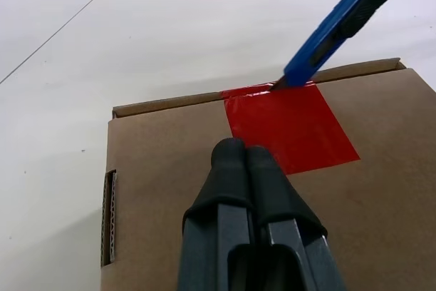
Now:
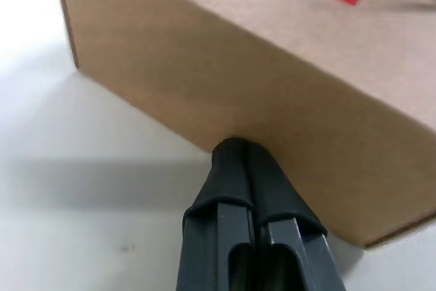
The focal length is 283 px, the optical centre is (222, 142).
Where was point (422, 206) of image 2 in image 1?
out of view
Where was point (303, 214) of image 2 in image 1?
on the gripper
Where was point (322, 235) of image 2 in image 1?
on the gripper
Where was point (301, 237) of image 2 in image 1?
on the gripper
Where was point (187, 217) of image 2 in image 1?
on the gripper
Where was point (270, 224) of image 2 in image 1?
on the gripper
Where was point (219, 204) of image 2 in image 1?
on the gripper
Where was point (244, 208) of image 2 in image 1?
on the gripper
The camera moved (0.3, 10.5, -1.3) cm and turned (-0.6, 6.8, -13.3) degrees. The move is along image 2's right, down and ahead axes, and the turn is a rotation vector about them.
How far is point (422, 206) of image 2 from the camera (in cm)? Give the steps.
Match in image 1: out of view, so can't triangulate
Depth ≈ 7.8 cm
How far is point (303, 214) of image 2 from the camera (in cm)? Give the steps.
Match in image 1: it moves with the camera, so can't triangulate
Depth ≈ 6.1 cm
